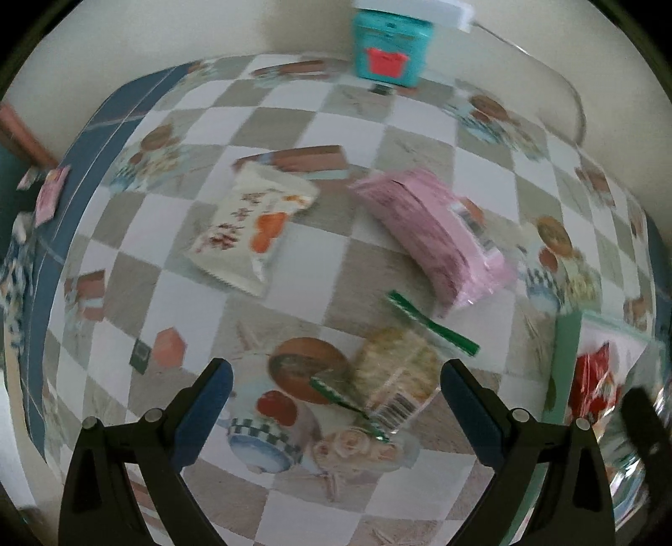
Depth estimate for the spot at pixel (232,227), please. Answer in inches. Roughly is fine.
~6 in.
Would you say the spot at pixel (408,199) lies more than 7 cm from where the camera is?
Yep.
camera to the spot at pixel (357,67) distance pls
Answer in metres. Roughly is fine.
~0.21 m.
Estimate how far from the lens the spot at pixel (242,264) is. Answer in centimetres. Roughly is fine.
~15 cm.
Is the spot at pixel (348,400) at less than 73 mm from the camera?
Nope.
